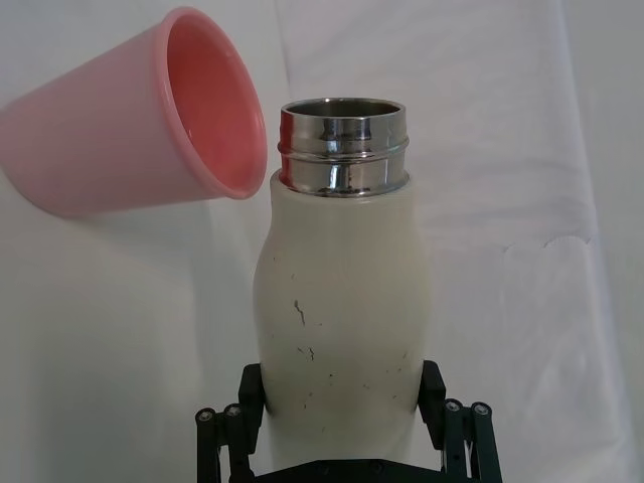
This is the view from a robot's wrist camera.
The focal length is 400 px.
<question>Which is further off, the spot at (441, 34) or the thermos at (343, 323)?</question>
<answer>spot at (441, 34)</answer>
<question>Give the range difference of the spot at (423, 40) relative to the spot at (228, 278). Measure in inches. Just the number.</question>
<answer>5.6</answer>
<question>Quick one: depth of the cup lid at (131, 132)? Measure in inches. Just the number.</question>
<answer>4.8</answer>
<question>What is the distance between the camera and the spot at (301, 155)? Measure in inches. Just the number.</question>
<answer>4.3</answer>
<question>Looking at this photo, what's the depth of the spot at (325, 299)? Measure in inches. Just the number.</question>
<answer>4.7</answer>
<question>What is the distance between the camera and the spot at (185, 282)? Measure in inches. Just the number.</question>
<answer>9.4</answer>
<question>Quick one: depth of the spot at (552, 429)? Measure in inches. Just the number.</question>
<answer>16.2</answer>
